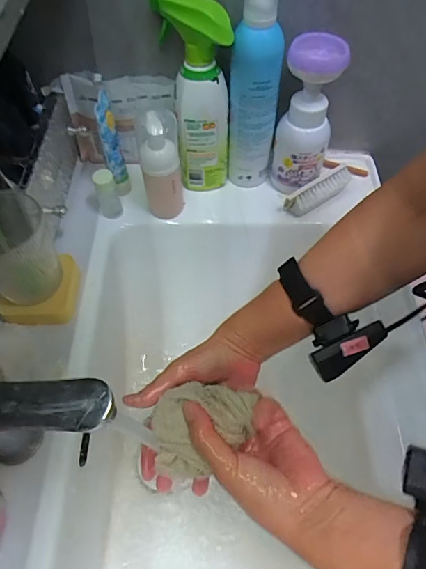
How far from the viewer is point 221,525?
52.2 cm

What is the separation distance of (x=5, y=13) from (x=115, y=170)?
0.276 meters

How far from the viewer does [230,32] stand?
43.9 cm

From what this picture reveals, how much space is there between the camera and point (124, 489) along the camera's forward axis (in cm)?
53.7

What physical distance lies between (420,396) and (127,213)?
41.0 cm

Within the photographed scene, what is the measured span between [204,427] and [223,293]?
0.291 metres

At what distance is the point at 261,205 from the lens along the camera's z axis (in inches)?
23.13

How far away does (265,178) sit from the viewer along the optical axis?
59.7 centimetres

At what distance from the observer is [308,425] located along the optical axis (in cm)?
47.2

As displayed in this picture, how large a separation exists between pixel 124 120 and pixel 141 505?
0.492 metres

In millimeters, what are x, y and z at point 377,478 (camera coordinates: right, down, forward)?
(166, 195, 437)

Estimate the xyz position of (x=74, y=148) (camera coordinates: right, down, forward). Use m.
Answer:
(-0.196, -0.191, 0.598)

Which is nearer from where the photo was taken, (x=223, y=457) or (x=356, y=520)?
(x=356, y=520)

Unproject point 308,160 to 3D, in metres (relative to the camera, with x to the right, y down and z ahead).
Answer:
(0.119, -0.156, 0.537)

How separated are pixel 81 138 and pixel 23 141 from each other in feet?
0.449

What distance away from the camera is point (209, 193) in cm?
59.8

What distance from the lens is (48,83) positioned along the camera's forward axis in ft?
1.771

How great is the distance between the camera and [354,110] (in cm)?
56.1

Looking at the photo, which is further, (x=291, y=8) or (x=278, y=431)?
(x=291, y=8)

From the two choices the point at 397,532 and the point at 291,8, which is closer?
the point at 397,532

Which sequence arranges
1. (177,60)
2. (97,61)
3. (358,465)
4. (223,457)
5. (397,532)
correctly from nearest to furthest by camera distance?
(397,532), (223,457), (358,465), (177,60), (97,61)

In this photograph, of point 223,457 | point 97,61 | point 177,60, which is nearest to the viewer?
point 223,457

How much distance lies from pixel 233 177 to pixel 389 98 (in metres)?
0.223
